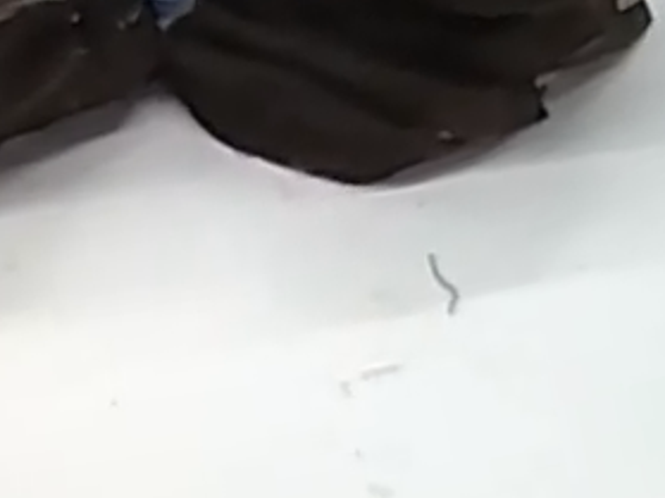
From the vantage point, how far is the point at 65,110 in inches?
19.10

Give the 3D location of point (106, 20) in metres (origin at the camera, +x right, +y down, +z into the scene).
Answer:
(-0.084, -0.085, 0.500)

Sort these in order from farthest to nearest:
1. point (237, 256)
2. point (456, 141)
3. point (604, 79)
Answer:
point (604, 79)
point (456, 141)
point (237, 256)

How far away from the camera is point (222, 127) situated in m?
0.49

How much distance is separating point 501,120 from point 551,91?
0.04 m

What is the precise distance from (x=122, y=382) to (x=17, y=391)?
0.103ft

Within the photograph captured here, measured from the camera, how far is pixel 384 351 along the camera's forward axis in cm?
42.2

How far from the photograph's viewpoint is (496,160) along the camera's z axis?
504 mm

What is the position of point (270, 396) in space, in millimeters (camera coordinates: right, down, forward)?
(-18, 44, 401)

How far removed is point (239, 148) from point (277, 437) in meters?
0.14

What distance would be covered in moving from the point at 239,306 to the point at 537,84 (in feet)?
0.56

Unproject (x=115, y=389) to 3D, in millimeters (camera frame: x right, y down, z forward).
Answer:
(-64, 42, 400)

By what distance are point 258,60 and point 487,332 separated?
0.442 feet

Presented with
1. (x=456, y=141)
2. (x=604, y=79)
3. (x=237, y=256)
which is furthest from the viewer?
(x=604, y=79)

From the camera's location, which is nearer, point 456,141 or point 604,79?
point 456,141

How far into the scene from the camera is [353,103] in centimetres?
48.4

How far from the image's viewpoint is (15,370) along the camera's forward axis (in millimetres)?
397

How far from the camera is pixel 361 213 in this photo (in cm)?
47.2

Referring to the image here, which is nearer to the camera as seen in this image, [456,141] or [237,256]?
[237,256]

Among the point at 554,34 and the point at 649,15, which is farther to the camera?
the point at 649,15

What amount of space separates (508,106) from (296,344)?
0.15 metres

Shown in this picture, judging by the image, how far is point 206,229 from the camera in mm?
454

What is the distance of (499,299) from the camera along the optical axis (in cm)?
44.7
